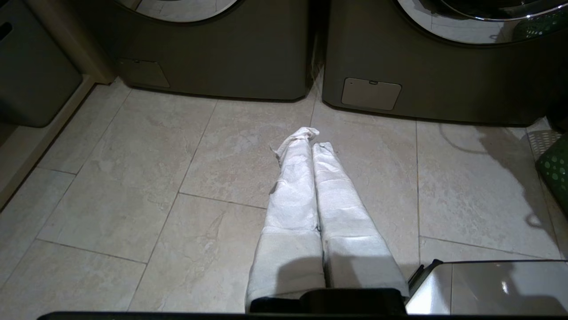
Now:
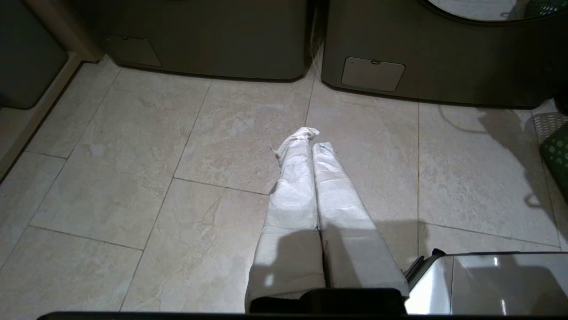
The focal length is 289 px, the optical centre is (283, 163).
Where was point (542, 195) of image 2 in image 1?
[541, 210]
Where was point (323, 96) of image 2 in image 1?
[323, 115]
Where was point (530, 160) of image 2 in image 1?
[527, 175]
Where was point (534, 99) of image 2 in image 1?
[527, 117]
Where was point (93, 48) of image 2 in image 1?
[106, 71]
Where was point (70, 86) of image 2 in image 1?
[82, 105]
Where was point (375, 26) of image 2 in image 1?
[371, 49]
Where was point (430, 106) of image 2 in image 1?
[427, 125]
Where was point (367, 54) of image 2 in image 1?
[365, 75]
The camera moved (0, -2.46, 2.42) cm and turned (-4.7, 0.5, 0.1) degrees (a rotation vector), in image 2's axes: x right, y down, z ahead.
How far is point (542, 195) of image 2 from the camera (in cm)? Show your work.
Match in image 1: (541, 210)
Lens distortion: small
Without the rotation = (541, 210) rotated by (4.7, -0.5, -0.1) degrees = (534, 185)
Shift in y = 185 − 195 = -10 px
Pixels from centre = 185 − 163 = 22 px
Depth = (focal length × move down − pixels from centre × move ahead) ÷ shift = (289 × (-2.46) − 22 × 2.42) ÷ (-10) = (-710.94 − 53.24) ÷ (-10) = -764.18 ÷ (-10) = 76.4 cm
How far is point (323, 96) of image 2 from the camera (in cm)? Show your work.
Match in image 1: (323, 115)
Lens distortion: small
Without the rotation = (323, 115) rotated by (4.7, -0.5, -0.1) degrees = (321, 90)
Shift in y = 90 − 96 = -6 px, too small to triangulate
Estimated depth ≈ 96.7 cm
